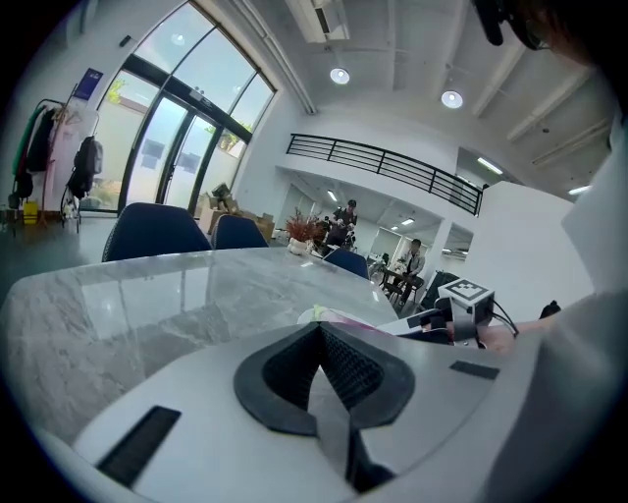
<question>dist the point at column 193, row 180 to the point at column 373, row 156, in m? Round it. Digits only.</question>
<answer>4.63</answer>
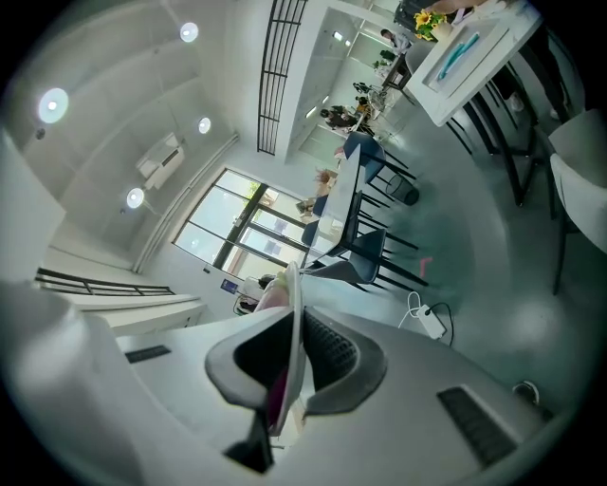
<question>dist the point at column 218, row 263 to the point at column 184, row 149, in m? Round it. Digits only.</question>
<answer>4.34</answer>
